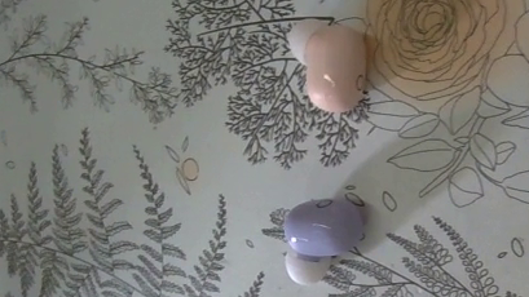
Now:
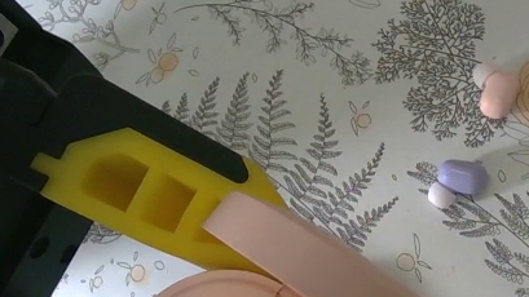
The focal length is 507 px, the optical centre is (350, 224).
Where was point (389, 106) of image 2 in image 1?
[212, 136]
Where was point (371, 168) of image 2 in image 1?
[219, 237]
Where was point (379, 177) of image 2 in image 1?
[232, 248]
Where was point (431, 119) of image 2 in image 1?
[267, 138]
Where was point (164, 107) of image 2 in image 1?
[1, 218]
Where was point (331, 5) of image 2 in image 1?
[105, 11]
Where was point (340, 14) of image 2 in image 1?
[119, 20]
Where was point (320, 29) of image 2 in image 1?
[104, 52]
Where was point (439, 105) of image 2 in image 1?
[271, 111]
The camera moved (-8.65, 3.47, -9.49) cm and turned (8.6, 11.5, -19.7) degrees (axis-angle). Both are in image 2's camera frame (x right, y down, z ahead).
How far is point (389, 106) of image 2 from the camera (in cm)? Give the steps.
Match in image 1: (212, 136)
Lens distortion: small
Corrected for the turn = (212, 136) rotated by (-8.6, -11.5, 19.7) degrees = (129, 147)
Disparity in x = 129 - 389 = -260 px
Pixels from centre = 129 - 350 = -221 px
Depth = (focal length * move right - pixels from centre * move ahead) / disparity = (507 * (-8.65) - (-221) * (-9.49)) / (-260) = (-4385.55 - 2097.29) / (-260) = -6482.84 / (-260) = 24.9 cm
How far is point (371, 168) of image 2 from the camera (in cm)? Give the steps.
Match in image 1: (219, 237)
Lens distortion: small
Corrected for the turn = (219, 237) rotated by (-8.6, -11.5, 19.7) degrees = (93, 249)
Disparity in x = 93 - 371 = -278 px
Pixels from centre = 93 - 350 = -257 px
Depth = (focal length * move right - pixels from centre * move ahead) / disparity = (507 * (-8.65) - (-257) * (-9.49)) / (-278) = (-4385.55 - 2438.93) / (-278) = -6824.48 / (-278) = 24.5 cm
